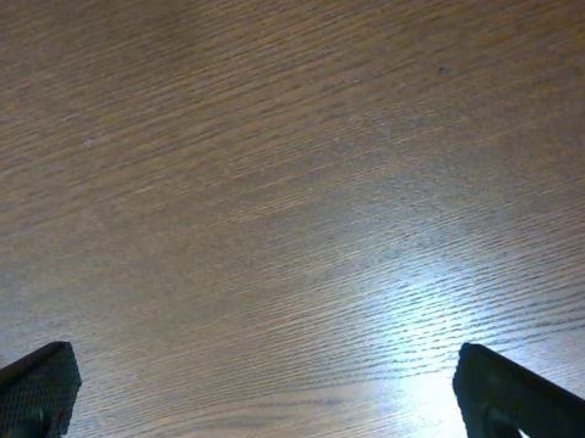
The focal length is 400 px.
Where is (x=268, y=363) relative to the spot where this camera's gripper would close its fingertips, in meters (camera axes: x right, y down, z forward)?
(-0.007, 0.054, 0.147)

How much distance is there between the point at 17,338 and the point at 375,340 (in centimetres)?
21.5

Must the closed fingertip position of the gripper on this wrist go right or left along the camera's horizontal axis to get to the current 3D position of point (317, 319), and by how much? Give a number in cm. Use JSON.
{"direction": "right", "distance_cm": 2.2}

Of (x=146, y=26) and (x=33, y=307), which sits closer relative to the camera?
(x=146, y=26)

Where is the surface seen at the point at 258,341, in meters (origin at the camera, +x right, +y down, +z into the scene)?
(-0.020, 0.073, 0.236)

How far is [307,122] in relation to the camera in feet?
0.665

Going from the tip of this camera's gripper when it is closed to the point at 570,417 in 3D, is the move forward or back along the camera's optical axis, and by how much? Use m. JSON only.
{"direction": "back", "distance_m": 0.030}

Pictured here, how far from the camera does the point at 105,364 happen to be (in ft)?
0.764

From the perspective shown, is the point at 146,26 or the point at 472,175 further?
the point at 472,175

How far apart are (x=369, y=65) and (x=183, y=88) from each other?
0.093 meters

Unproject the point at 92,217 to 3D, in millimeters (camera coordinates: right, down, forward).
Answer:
(-109, -1, 207)

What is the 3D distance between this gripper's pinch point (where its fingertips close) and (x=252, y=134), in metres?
0.133

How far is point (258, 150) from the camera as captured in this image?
20.5cm

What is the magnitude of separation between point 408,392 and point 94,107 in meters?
0.248

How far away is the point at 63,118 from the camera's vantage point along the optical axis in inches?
7.53

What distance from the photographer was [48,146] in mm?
194

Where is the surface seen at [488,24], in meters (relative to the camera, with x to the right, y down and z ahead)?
(0.094, -0.094, 0.197)

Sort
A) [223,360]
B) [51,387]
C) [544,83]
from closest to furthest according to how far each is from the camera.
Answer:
[51,387], [544,83], [223,360]

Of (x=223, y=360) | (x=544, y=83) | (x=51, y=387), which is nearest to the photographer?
(x=51, y=387)

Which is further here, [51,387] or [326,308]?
[326,308]

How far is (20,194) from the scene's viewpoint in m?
0.200

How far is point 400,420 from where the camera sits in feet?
0.858

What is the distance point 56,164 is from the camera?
19.7 cm

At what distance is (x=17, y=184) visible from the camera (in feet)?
0.650

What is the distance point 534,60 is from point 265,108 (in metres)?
0.136

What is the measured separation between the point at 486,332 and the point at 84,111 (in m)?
0.260

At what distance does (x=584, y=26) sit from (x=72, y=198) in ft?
0.893
